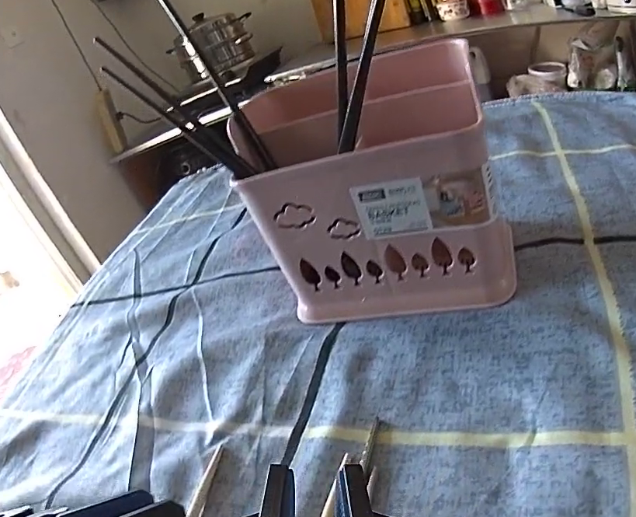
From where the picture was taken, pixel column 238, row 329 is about 338 millimeters away.
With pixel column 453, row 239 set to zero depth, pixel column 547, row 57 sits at 1130 millimeters.
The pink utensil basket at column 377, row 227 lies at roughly 269 millimeters from the camera.
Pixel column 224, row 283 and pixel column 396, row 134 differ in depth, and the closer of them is pixel column 396, row 134.
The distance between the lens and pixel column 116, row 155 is 1554 millimeters.
